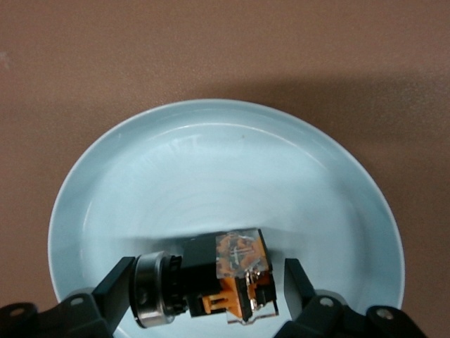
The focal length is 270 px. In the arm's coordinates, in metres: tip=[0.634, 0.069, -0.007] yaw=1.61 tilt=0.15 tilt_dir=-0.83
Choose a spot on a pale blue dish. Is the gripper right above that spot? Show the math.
Pale blue dish: pixel (211, 162)
Going straight down, the gripper lands at: (210, 275)
Gap right in the picture ≈ 0.004 m
Gap up in the picture ≈ 0.070 m
Picture right, in the arm's axes = (cos(yaw), sin(yaw)) = (cos(1.61), sin(1.61)) = (-0.039, 0.999)
Picture up, in the arm's axes = (-sin(yaw), cos(yaw)) = (-0.999, -0.039)
Move = gap right × picture right + gap up × picture up = 0.004 × (-0.039, 0.999) + 0.070 × (-0.999, -0.039) = (-0.070, 0.001) m
New position = tip + move = (0.634, 0.069) + (-0.070, 0.001) = (0.564, 0.070) m
Distance to move = √((-0.070)² + 0.001²) = 0.070 m
Lined up (within 0.02 m)? 0.070 ≥ 0.02, so no
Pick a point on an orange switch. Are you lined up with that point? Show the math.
Orange switch: pixel (225, 278)
Going straight down, the gripper lands at: (210, 275)
Gap right in the picture ≈ 0.014 m
Gap up in the picture ≈ 0.022 m
Picture right, in the arm's axes = (cos(yaw), sin(yaw)) = (cos(1.61), sin(1.61)) = (-0.039, 0.999)
Picture up, in the arm's axes = (-sin(yaw), cos(yaw)) = (-0.999, -0.039)
Move = gap right × picture right + gap up × picture up = 0.014 × (-0.039, 0.999) + 0.022 × (-0.999, -0.039) = (-0.023, 0.013) m
New position = tip + move = (0.634, 0.069) + (-0.023, 0.013) = (0.611, 0.082) m
Distance to move = √((-0.023)² + 0.013²) = 0.026 m
Lined up (within 0.02 m)? 0.026 ≥ 0.02, so no
